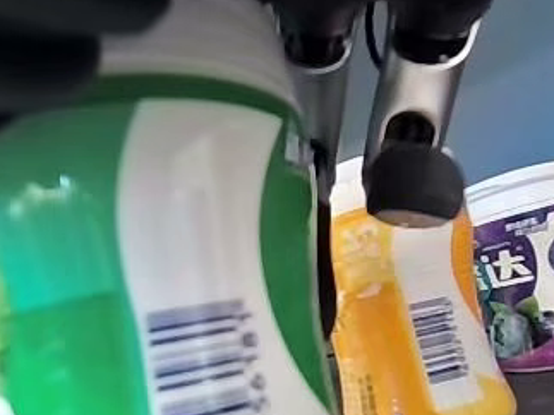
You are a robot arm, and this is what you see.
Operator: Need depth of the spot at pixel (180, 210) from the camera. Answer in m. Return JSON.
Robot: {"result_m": 0.058}
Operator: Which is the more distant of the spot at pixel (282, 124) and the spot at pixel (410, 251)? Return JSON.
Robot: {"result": "spot at pixel (410, 251)"}
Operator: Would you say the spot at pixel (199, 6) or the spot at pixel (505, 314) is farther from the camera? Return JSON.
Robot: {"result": "spot at pixel (505, 314)"}
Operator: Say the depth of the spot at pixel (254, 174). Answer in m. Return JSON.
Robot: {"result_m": 0.063}
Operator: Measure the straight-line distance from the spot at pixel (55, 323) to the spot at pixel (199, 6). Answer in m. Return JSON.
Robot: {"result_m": 0.037}
